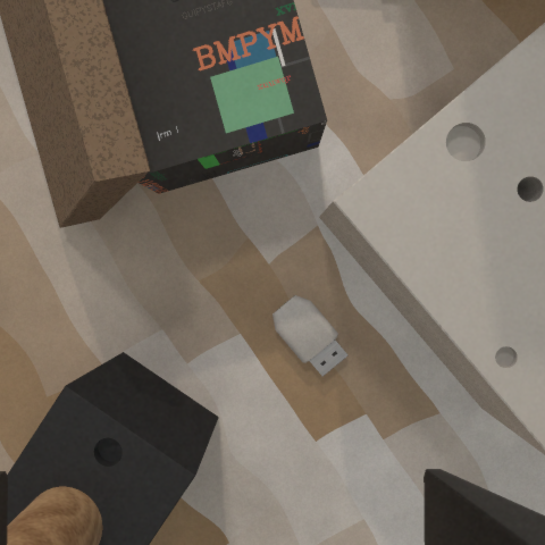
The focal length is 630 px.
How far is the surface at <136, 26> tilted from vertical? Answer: 90 degrees
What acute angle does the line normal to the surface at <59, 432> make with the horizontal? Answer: 90 degrees
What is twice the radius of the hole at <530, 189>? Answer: 8 mm
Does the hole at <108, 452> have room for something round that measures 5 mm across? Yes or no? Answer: yes
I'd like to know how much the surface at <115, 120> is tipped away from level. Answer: 28 degrees
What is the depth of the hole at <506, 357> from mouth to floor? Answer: 3 mm
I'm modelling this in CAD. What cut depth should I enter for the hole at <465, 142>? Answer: 5 mm
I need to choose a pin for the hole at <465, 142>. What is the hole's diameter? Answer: 12 mm
